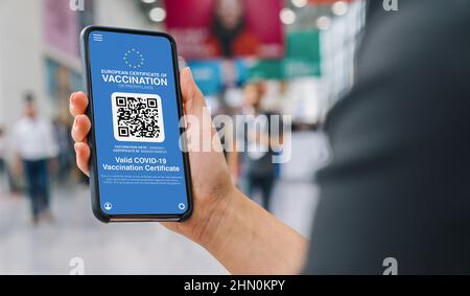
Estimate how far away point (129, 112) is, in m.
0.627
